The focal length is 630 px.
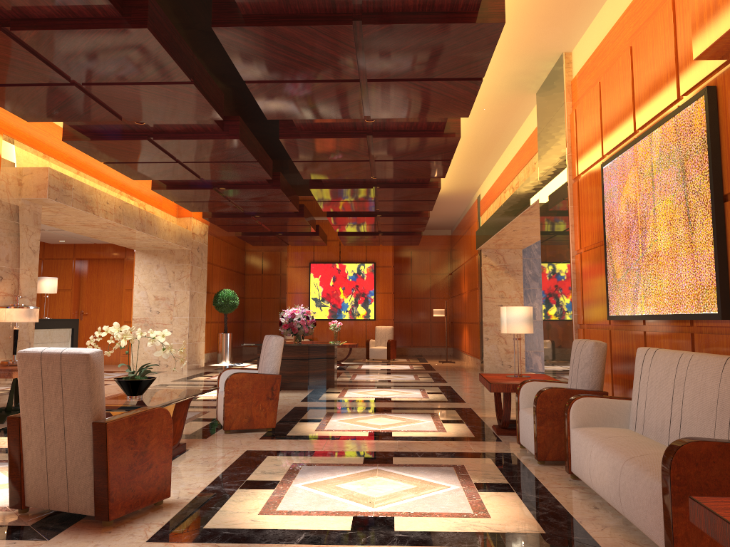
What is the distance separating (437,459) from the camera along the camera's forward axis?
16.8 feet

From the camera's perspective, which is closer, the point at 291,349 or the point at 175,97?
the point at 175,97

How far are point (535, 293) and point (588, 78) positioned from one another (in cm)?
832

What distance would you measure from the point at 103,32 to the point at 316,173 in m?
4.76

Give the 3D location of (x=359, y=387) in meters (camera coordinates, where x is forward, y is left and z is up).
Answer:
(10.62, 0.09, -2.35)

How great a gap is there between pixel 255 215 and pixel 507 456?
30.0ft

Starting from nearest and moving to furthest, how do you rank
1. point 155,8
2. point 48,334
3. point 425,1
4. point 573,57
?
point 425,1, point 155,8, point 573,57, point 48,334

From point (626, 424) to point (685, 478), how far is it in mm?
1707

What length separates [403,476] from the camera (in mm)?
4581

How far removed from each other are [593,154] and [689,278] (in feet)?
7.91

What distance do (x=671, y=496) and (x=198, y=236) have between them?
1346 centimetres

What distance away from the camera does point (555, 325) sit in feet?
24.8

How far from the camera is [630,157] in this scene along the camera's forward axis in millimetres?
5208

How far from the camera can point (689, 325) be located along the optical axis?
4.30 m

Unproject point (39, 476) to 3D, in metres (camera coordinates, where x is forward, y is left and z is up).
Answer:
(3.58, 1.85, -1.30)

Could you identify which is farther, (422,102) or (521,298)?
(521,298)

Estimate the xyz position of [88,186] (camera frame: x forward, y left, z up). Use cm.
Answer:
(958, 419, 94)

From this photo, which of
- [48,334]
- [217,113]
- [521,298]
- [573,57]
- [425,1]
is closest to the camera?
[425,1]

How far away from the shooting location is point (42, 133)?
8.92 meters

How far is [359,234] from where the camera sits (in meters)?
16.1

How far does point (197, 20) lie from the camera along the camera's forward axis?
6.44 meters

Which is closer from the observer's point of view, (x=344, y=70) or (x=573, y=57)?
(x=344, y=70)

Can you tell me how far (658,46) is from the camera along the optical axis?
15.7 feet
